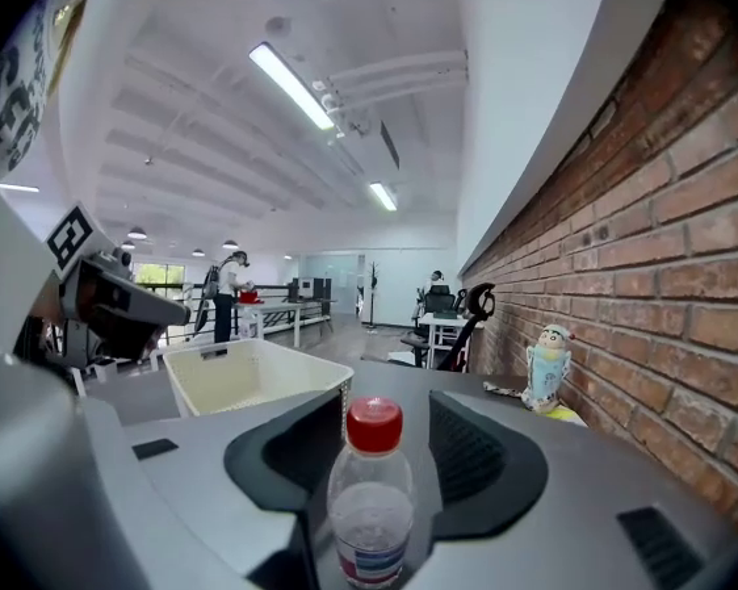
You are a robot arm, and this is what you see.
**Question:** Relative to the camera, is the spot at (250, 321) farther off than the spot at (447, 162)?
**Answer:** nope

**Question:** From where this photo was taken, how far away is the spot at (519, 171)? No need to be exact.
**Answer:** 19 in

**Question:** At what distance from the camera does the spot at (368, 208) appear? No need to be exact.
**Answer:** 211 in

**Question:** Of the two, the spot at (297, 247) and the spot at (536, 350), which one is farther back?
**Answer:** the spot at (297, 247)

